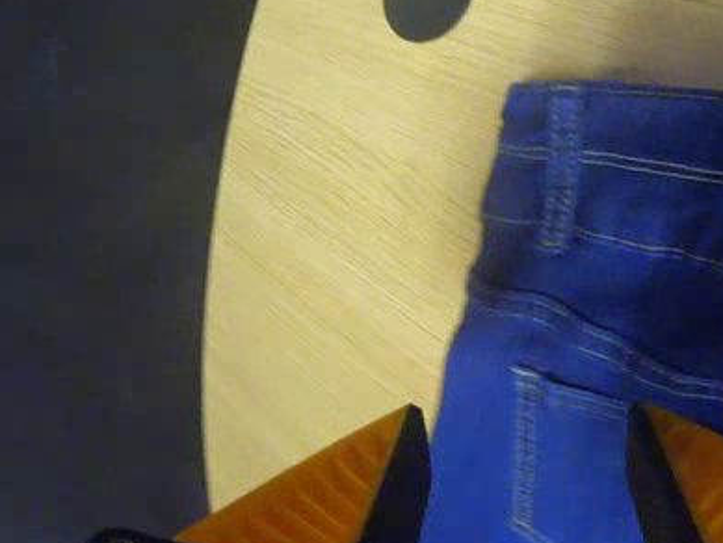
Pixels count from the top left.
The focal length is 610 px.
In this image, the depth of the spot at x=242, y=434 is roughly 45.6 centimeters.
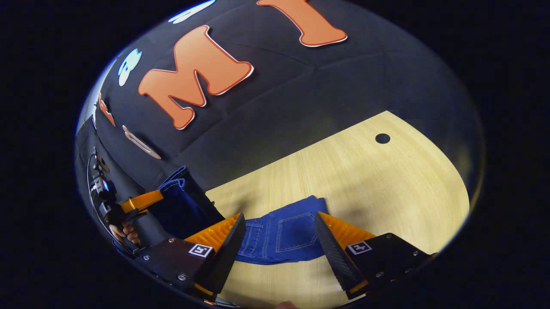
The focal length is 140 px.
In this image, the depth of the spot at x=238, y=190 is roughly 60.8 centimeters.
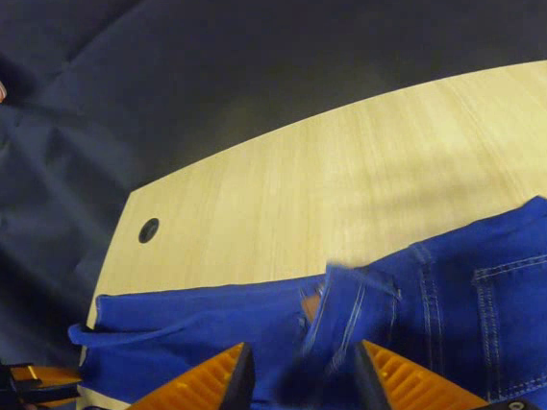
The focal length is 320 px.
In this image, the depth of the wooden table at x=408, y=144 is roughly 34.5 centimeters.
